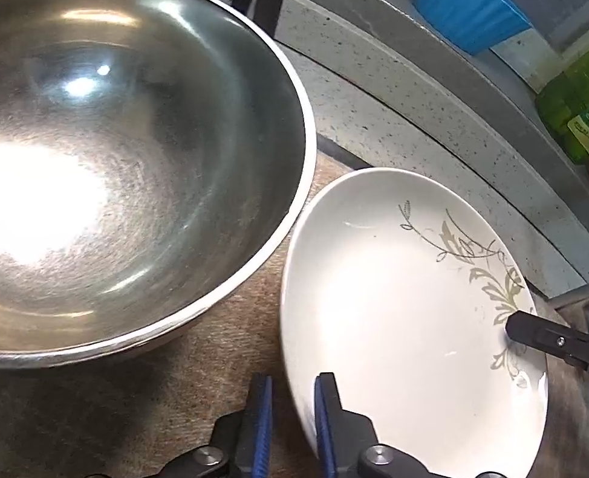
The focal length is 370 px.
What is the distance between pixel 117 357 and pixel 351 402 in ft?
0.371

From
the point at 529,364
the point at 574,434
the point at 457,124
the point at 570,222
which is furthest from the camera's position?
the point at 570,222

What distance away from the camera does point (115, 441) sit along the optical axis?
0.339ft

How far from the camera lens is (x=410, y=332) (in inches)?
7.03

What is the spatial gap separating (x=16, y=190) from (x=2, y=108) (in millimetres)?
34

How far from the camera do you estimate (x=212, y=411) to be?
4.85 inches

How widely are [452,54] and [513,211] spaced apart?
19.0 cm

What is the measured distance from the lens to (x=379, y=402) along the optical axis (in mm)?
151

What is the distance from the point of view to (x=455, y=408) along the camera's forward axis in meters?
0.168

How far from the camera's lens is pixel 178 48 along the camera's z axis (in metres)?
0.122

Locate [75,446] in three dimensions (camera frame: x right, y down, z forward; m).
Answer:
(-0.076, 0.068, 0.096)

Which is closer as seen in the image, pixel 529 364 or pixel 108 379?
pixel 108 379

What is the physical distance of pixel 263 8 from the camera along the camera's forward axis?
20.1 centimetres

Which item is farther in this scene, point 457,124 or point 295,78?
point 457,124

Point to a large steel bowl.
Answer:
(71, 171)

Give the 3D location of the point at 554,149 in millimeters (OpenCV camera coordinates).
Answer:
(267, -102, 309)

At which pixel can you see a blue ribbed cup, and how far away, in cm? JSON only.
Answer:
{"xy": [470, 2], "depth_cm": 23.9}

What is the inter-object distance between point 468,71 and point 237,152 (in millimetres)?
275

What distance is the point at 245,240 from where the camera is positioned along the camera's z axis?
9.4cm
